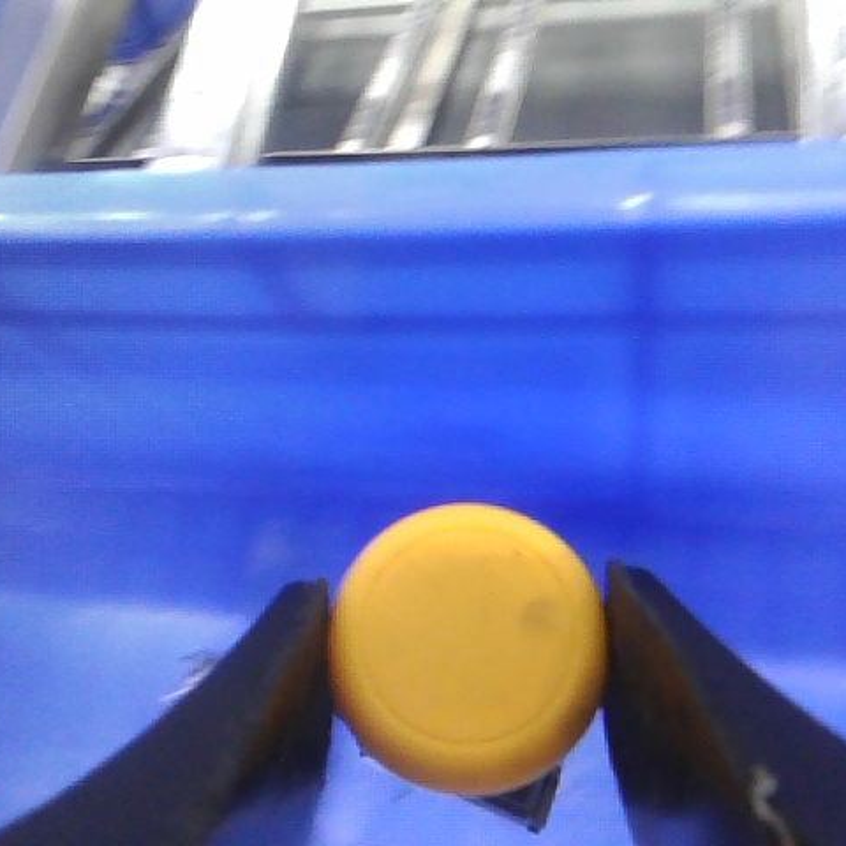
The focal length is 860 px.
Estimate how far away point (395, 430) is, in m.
0.213
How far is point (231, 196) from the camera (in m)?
0.149
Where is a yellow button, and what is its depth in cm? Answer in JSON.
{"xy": [469, 621], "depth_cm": 10.6}
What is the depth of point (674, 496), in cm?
23.0
